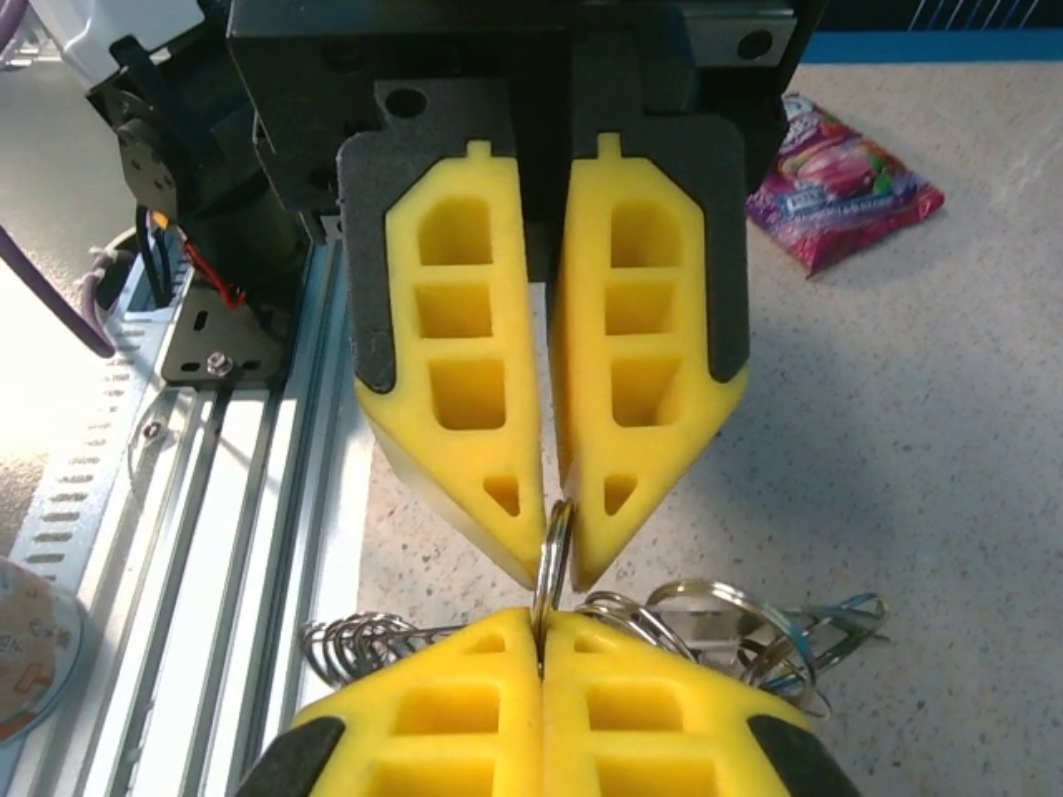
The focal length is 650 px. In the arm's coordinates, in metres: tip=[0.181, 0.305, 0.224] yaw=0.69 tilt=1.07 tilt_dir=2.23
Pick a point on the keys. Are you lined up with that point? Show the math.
Keys: pixel (748, 626)
Spot straight below the gripper: (522, 783)
Error right in the picture ≈ 0.104 m
Error up in the picture ≈ 0.062 m
Picture right, in the arm's axes = (cos(yaw), sin(yaw)) = (cos(0.69), sin(0.69)) = (0.771, 0.637)
Picture up, in the arm's axes = (-sin(yaw), cos(yaw)) = (-0.637, 0.771)
Move = error right × picture right + error up × picture up = 0.104 × (0.771, 0.637) + 0.062 × (-0.637, 0.771) = (0.041, 0.114) m
Target = tip + move = (0.181, 0.305) + (0.041, 0.114) = (0.222, 0.419) m
Distance to move = √(0.041² + 0.114²) = 0.121 m
Lined up (within 0.02 m)? 0.121 ≥ 0.02, so no
